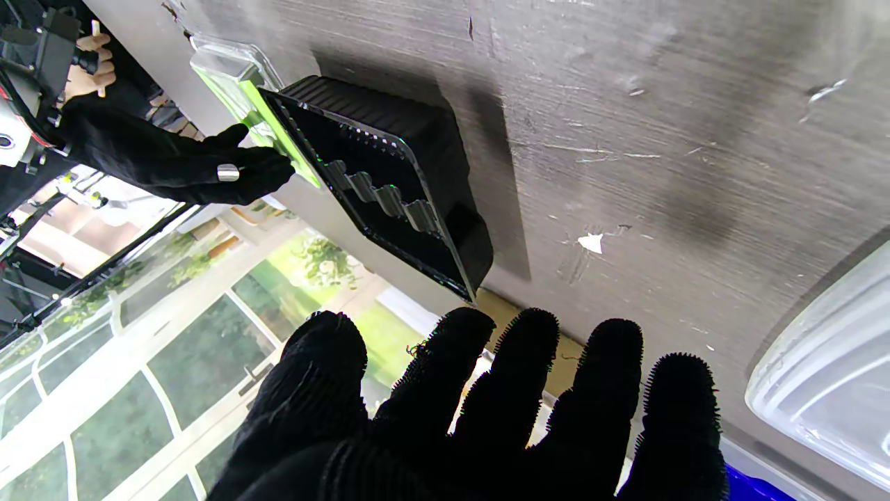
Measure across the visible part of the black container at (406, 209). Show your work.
Physical size: about 15.6 cm
Opposite edges: (337, 80), (485, 276)
Size in the image = sqrt((485 - 337)^2 + (276 - 80)^2) = 246 px
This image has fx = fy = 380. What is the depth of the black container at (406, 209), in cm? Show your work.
Distance from the camera = focal length * physical size / size in the image = 380 * 15.6 / 246 = 24.1 cm
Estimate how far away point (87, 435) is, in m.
0.669
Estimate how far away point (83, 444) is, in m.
0.659
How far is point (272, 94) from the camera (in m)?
0.235
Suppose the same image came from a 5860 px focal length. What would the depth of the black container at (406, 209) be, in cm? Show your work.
Distance from the camera = focal length * physical size / size in the image = 5860 * 15.6 / 246 = 371.6 cm
